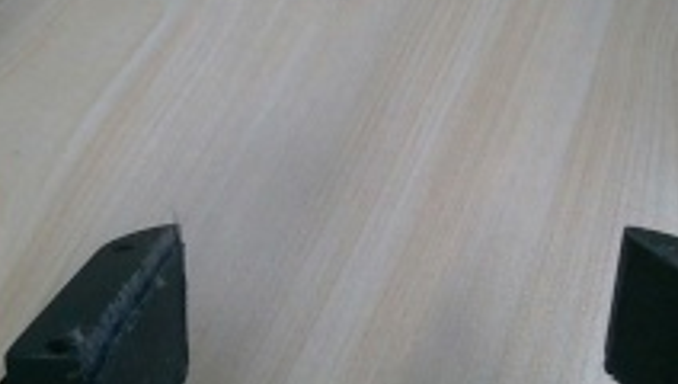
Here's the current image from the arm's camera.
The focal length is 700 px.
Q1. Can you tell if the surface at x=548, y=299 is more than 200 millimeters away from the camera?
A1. No.

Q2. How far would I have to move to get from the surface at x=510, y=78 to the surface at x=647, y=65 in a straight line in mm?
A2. 41

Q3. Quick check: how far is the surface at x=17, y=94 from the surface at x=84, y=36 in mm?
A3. 26

